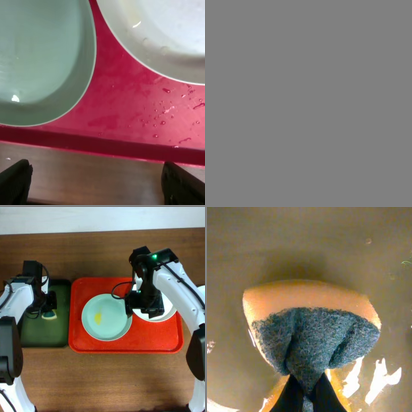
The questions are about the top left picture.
(1) How much must you move, and which ways, to put your fingers on the green plate located at (11,56)? Answer in a sentence.
Solution: Relative to the gripper's fingertips, the green plate located at (11,56) is positioned 3.3 inches to the left, 1.4 inches up and 4.4 inches forward.
(2) Tell me the end-effector-frame translation to the white plate located at (188,34). Answer in a sentence.
Solution: Measured from the fingertips in the gripper frame, the white plate located at (188,34) lies 2.9 inches to the right, 2.3 inches up and 3.4 inches forward.
